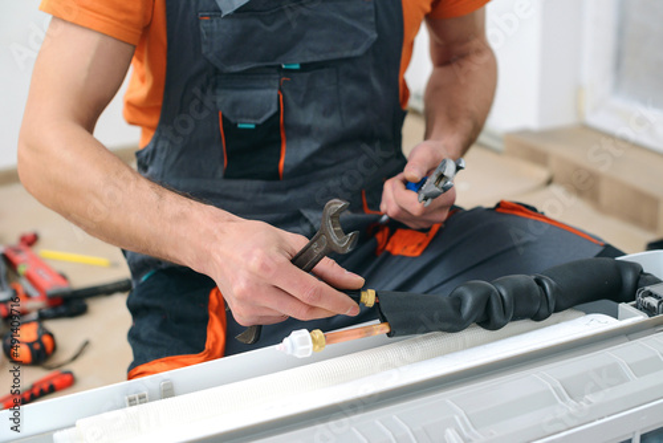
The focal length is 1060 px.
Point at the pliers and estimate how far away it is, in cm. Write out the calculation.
Position in the image: (438, 181)
Edge pixels: (419, 195), (463, 159)
Size in the image = √((463 - 419)² + (195 - 159)²) = 57 px
Real size ≈ 6.5 cm
Depth = focal length · real size / size in the image = 1060 · 6.5 / 57 = 120.9 cm
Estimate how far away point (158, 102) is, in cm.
139.6
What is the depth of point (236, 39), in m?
1.33
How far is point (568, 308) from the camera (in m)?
1.14
